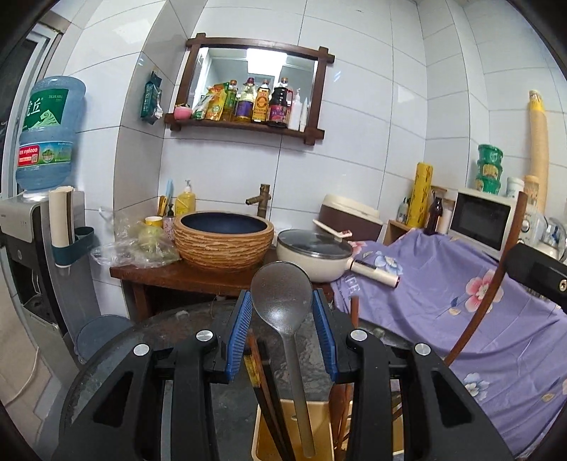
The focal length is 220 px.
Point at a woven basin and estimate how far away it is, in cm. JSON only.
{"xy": [223, 241], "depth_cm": 64.1}
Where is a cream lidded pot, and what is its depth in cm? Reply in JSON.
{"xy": [312, 255], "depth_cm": 68.2}
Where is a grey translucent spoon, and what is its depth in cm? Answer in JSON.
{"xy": [281, 287], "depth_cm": 13.0}
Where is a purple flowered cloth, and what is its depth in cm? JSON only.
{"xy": [460, 319], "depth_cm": 51.7}
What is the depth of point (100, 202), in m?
0.56
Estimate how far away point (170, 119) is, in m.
0.81
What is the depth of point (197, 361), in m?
0.06
